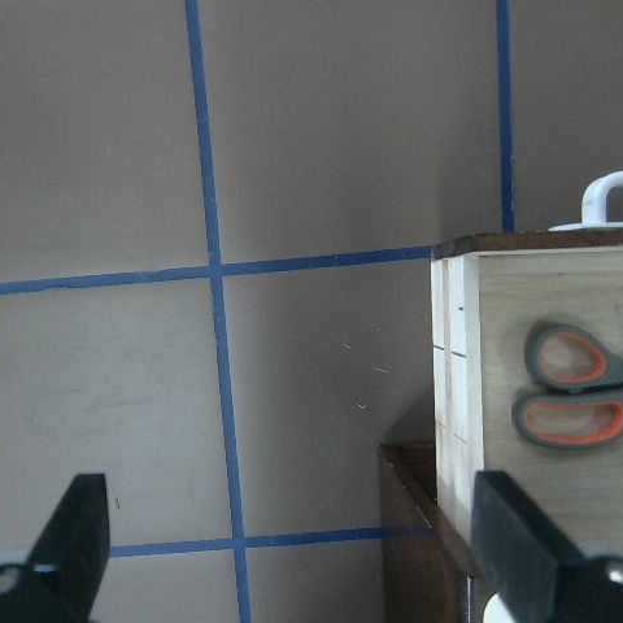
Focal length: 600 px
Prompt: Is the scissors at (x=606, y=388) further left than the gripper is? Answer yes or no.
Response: no

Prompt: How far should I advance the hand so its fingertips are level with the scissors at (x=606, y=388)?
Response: 20.2 centimeters.

